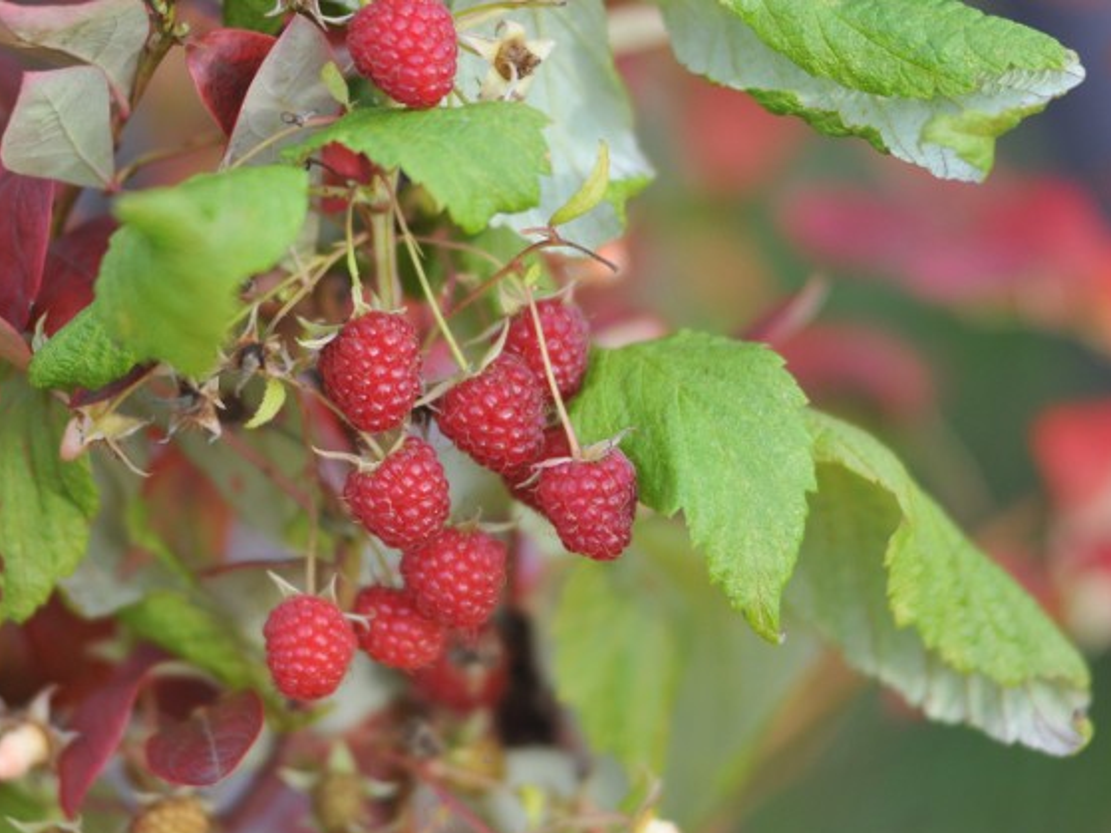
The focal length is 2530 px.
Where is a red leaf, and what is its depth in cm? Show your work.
Position in the image: (102, 728)
Opposite edges: (60, 808), (146, 647)
Size in pixels = √((146 - 60)² + (808 - 647)²) = 183 px
True size ≈ 3.2 cm
Depth = focal length × true size / size in pixels = 2530 × 3.2 / 183 = 44.2 cm
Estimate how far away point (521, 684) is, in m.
0.524
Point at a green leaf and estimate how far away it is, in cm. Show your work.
Position in the image: (929, 605)
Opposite edges: (813, 414), (1072, 752)
Size in pixels = √((1072 - 813)² + (752 - 414)²) = 426 px
True size ≈ 7.6 cm
Depth = focal length × true size / size in pixels = 2530 × 7.6 / 426 = 45.1 cm
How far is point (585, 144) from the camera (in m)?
0.444
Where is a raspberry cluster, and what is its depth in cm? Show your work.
Position in the image: (420, 490)
Opposite edges: (313, 698), (569, 305)
Size in pixels = √((569 - 313)² + (698 - 305)²) = 469 px
True size ≈ 7.4 cm
Depth = focal length × true size / size in pixels = 2530 × 7.4 / 469 = 39.9 cm
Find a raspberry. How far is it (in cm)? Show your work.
Position in the image: (372, 370)
Opposite edges: (370, 430), (376, 311)
Size in pixels = √((376 - 370)² + (430 - 311)²) = 119 px
True size ≈ 1.8 cm
Depth = focal length × true size / size in pixels = 2530 × 1.8 / 119 = 38.3 cm
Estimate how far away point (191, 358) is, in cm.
36.1
